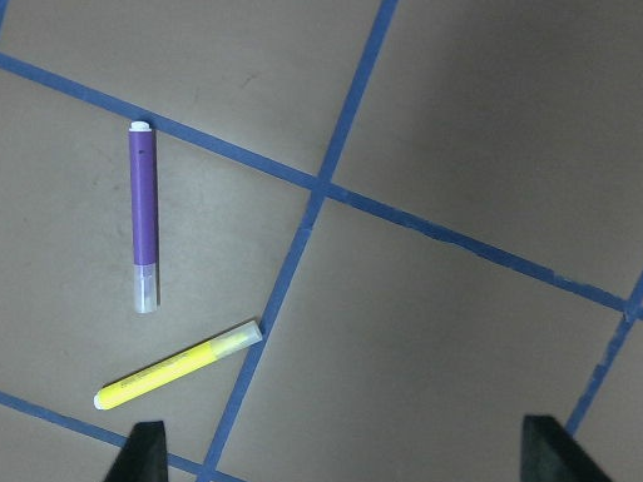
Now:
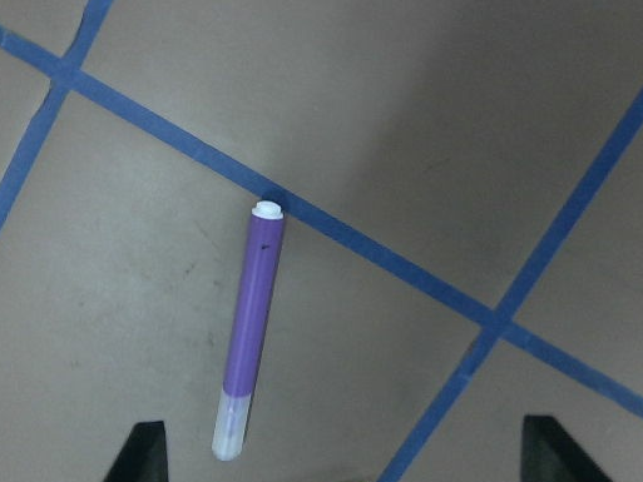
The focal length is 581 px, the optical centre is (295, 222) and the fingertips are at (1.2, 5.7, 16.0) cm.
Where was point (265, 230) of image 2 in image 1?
[138, 140]
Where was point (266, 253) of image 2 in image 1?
[143, 156]
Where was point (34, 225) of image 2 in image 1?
out of view
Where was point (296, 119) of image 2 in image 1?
[149, 61]
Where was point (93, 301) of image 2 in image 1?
[32, 215]
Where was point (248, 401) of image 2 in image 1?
[154, 269]
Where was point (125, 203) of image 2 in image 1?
[43, 140]
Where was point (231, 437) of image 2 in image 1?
[146, 297]
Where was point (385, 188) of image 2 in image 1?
[220, 100]
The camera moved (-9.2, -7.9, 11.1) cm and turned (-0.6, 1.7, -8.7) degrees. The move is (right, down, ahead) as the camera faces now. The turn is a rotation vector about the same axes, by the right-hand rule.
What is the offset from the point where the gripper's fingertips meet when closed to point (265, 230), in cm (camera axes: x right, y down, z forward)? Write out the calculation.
Same point in image 1: (138, 140)
Lens distortion: small
With the camera's turn undone = (138, 140) rotated by (0.6, -1.7, 8.7) degrees = (134, 109)
Shift in x = 134 - 265 = -131 px
Pixels from centre = 134 - 295 = -161 px
Depth = (focal length * move right - pixels from centre * move ahead) / shift = (581 * (-9.2) - (-161) * 11.1) / (-131) = (-5345.2 - (-1787.1)) / (-131) = -3558.1 / (-131) = 27.2 cm
Right of the camera = (x - centre x) * depth / focal length = (265 - 295) * 27.2 / 581 = -1.4 cm
Down from the camera = (y - centre y) * depth / focal length = (230 - 222) * 27.2 / 581 = 0.4 cm
From the fingertips = (right, down, depth) - fingertips = (-1.4, 0.4, 27.2) - (1.2, 5.7, 16.0) = (-2.6, -5.3, 11.2) cm
Would the fingertips close on that exact spot? no
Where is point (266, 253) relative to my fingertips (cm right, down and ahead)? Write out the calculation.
Same point in image 1: (143, 156)
Lens distortion: small
With the camera's turn undone = (143, 156) rotated by (0.6, -1.7, 8.7) degrees = (137, 126)
Shift in x = 137 - 266 = -129 px
Pixels from centre = 137 - 295 = -158 px
Depth = (focal length * move right - pixels from centre * move ahead) / shift = (581 * (-9.2) - (-158) * 11.1) / (-129) = (-5345.2 - (-1753.8)) / (-129) = -3591.4 / (-129) = 27.8 cm
Right of the camera = (x - centre x) * depth / focal length = (266 - 295) * 27.8 / 581 = -1.4 cm
Down from the camera = (y - centre y) * depth / focal length = (253 - 222) * 27.8 / 581 = 1.5 cm
From the fingertips = (right, down, depth) - fingertips = (-1.4, 1.5, 27.8) - (1.2, 5.7, 16.0) = (-2.6, -4.2, 11.8) cm
Would the fingertips close on that exact spot? no
